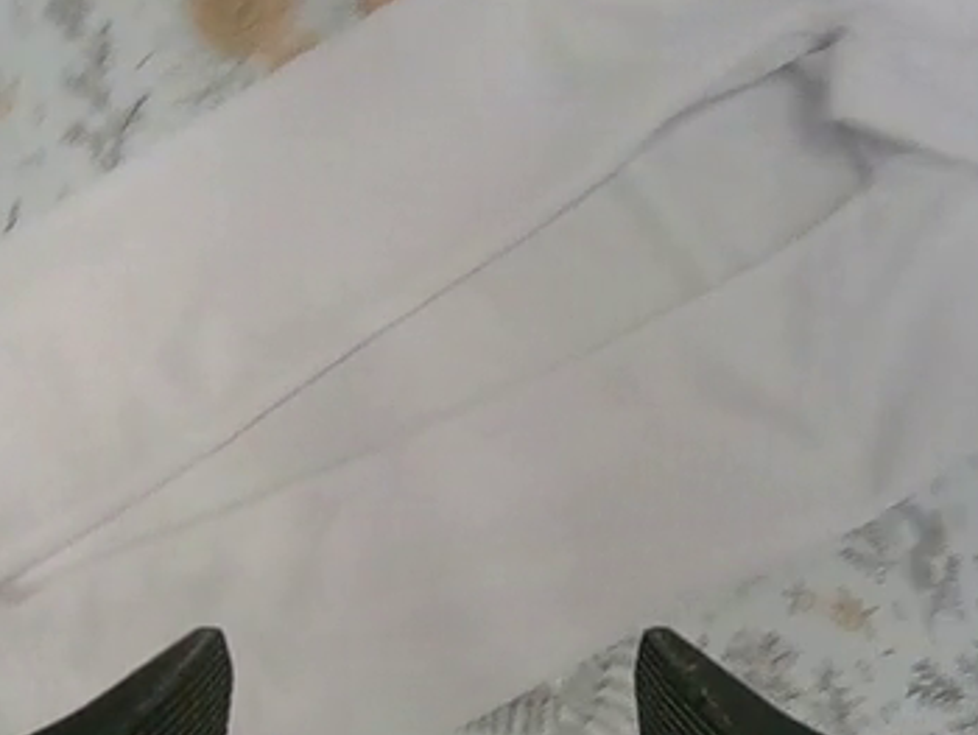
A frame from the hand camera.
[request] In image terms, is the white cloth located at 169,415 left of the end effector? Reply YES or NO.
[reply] YES.
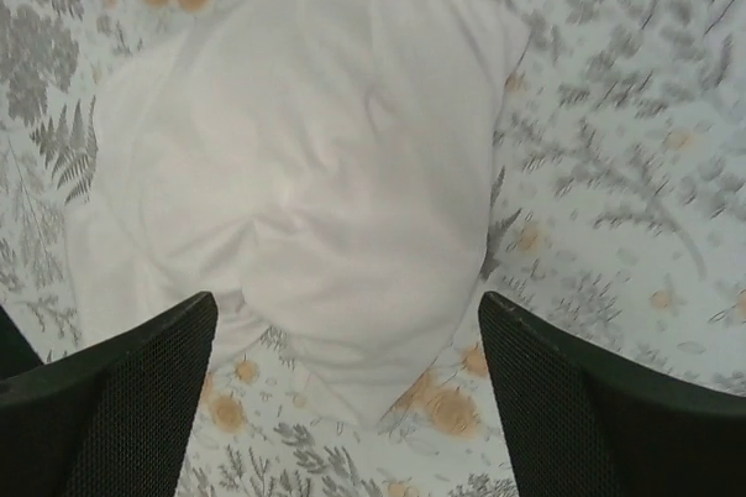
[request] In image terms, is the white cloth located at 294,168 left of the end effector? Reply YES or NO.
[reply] YES.
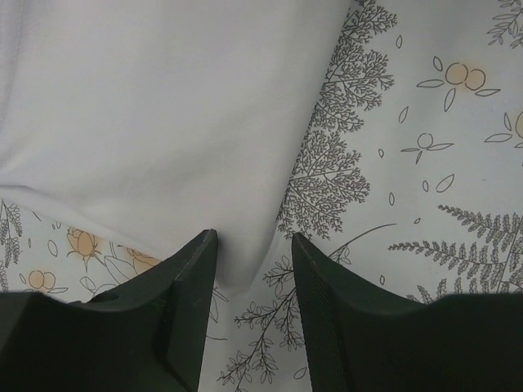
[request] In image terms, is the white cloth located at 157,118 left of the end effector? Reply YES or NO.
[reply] YES.
